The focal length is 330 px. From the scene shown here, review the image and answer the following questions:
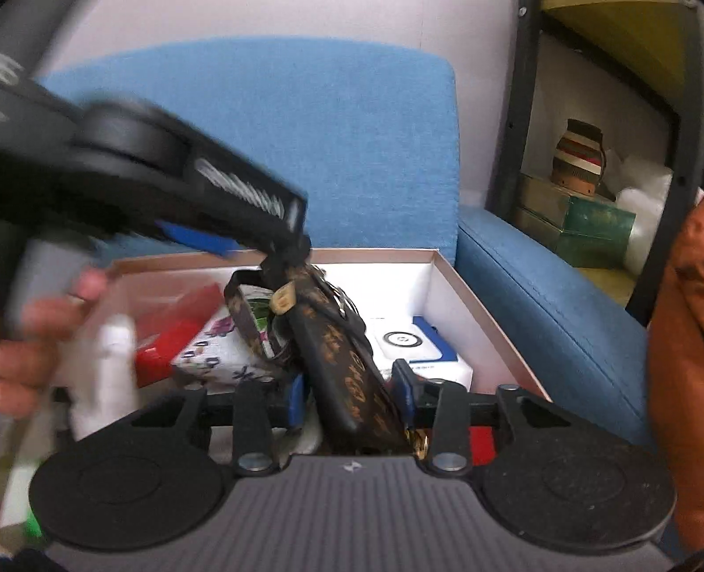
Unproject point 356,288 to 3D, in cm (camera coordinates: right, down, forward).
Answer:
(0.4, 0.2, 27.3)

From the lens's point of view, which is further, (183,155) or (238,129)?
(238,129)

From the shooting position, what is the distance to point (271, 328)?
0.12m

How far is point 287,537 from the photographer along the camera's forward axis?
3.7cm

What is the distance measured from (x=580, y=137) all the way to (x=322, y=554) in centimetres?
48.5

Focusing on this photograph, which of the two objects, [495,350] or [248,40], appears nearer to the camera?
[495,350]

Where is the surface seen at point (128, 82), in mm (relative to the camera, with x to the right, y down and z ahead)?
(-216, -197, 218)

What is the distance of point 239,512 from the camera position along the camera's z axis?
0.135 ft

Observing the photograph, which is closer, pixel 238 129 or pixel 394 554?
pixel 394 554

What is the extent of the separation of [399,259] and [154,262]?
0.20m

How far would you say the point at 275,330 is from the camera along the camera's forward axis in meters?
0.12

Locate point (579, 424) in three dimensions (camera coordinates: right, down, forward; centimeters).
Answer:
(5.6, 3.4, 6.2)

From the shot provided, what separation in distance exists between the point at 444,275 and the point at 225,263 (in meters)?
0.17

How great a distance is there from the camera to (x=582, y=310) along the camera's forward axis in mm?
194

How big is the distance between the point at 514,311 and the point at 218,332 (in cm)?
21.0

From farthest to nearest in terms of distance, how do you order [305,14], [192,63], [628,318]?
[305,14] → [192,63] → [628,318]

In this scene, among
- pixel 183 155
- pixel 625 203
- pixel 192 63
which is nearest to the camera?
pixel 183 155

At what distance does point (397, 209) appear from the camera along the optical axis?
28.9 centimetres

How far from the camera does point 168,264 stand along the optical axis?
24.0 centimetres

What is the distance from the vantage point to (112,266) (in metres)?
0.22

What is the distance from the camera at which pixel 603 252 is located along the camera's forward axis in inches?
13.33

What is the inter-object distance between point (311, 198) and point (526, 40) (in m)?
0.37

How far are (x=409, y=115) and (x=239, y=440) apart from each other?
0.30 meters
